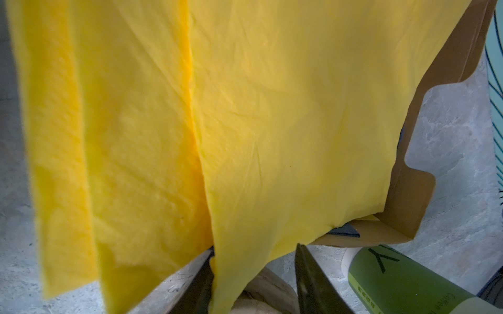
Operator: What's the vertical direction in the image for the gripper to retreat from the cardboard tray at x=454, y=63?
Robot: down
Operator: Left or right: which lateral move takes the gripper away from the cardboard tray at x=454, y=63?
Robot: left
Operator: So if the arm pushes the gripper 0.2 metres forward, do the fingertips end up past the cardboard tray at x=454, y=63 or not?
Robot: yes
